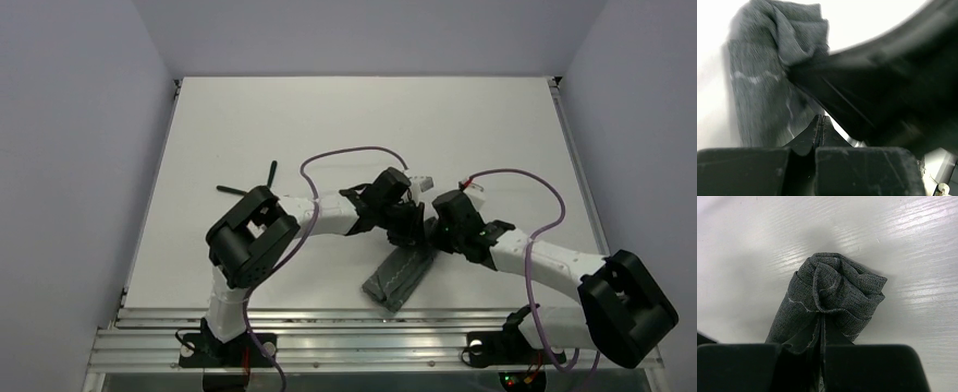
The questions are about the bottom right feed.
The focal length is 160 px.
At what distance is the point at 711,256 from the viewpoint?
195mm

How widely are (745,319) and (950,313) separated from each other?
0.22m

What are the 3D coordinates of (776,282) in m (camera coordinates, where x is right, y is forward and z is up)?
(-0.056, 0.175, 0.013)

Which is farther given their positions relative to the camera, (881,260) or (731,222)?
(731,222)

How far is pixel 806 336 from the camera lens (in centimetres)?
9.0

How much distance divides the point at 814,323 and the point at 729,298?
0.491ft

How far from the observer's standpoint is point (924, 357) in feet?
0.48

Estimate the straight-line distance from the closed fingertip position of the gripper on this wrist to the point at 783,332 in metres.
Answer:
0.05

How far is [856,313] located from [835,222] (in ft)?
0.26

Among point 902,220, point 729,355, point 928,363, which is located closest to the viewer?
point 729,355

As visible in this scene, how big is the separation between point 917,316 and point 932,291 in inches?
0.96

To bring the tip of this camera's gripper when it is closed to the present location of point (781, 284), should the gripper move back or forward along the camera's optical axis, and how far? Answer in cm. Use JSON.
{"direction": "forward", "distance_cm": 2.5}

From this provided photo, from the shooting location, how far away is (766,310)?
190 millimetres

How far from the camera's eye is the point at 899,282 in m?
0.14

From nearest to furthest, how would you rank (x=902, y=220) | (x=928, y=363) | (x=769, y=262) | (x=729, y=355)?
(x=729, y=355), (x=902, y=220), (x=928, y=363), (x=769, y=262)

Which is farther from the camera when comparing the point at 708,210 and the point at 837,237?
the point at 708,210

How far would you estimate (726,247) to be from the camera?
18.4cm

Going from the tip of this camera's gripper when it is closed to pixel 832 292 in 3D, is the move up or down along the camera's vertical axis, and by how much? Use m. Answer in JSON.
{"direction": "up", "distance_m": 0.021}

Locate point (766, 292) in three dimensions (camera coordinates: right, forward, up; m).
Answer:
(-0.070, 0.183, 0.003)

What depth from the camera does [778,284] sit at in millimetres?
175

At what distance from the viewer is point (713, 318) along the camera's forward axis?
0.739 feet

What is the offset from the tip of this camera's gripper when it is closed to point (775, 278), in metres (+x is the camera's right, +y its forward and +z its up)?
(-0.052, 0.025, 0.037)

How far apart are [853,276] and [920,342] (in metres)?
0.09

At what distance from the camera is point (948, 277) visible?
0.12 metres

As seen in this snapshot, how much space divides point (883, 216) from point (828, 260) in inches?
2.21

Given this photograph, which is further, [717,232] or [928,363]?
[717,232]

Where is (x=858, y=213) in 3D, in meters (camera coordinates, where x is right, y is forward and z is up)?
(0.025, 0.132, 0.067)
